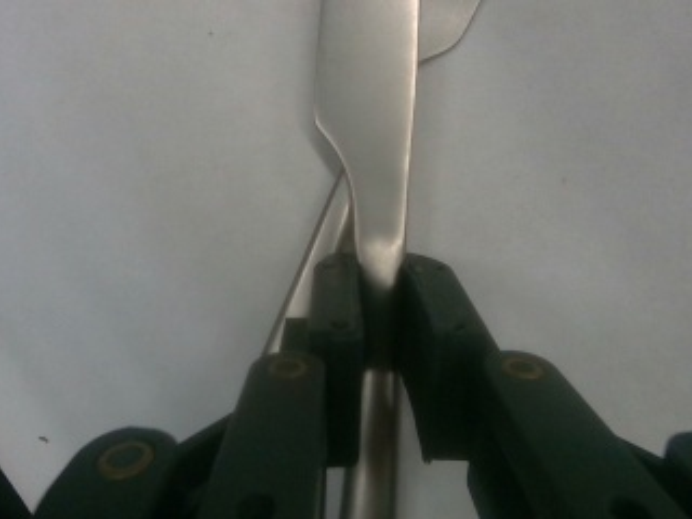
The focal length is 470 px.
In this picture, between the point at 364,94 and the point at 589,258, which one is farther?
the point at 589,258

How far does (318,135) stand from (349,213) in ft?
0.10

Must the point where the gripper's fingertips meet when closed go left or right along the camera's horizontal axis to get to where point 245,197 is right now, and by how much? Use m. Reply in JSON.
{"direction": "left", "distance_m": 0.030}

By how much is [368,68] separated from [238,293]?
0.192 ft

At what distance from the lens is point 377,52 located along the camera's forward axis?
86 mm

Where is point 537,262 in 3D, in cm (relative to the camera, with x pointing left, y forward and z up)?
(-4.4, 10.9, -0.1)

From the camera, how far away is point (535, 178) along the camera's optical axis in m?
0.11

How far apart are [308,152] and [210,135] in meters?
0.02

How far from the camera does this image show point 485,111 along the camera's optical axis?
4.21 inches

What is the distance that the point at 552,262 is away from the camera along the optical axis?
10.9 cm

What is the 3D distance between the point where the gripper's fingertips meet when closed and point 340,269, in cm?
2.9

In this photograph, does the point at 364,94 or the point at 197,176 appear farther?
the point at 197,176

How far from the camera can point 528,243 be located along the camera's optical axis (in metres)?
0.11

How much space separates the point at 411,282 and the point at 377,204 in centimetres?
1.6

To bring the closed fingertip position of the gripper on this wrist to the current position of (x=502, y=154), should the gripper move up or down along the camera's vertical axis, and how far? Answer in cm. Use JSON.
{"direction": "up", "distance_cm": 3.1}

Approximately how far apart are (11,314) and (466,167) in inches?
4.57

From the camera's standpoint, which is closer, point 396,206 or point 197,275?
point 396,206

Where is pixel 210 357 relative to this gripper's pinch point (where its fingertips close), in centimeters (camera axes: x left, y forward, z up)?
(3.9, 0.1, -1.7)

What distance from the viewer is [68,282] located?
0.11 meters

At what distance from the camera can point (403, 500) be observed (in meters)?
0.11

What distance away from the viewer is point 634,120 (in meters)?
0.11

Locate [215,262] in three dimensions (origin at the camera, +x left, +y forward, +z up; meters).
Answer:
(0.031, 0.112, -0.001)

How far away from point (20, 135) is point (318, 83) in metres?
0.08

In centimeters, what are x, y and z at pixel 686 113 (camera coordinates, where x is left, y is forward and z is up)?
(-7.6, 10.5, 3.3)

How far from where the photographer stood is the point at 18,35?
11.0cm
